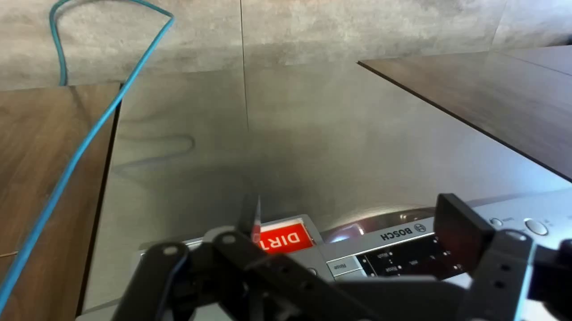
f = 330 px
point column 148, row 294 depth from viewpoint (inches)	3.4
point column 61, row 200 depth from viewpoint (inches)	15.7
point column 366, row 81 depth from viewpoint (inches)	28.4
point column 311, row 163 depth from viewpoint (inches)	17.7
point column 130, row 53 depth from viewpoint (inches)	33.2
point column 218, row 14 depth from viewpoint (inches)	31.3
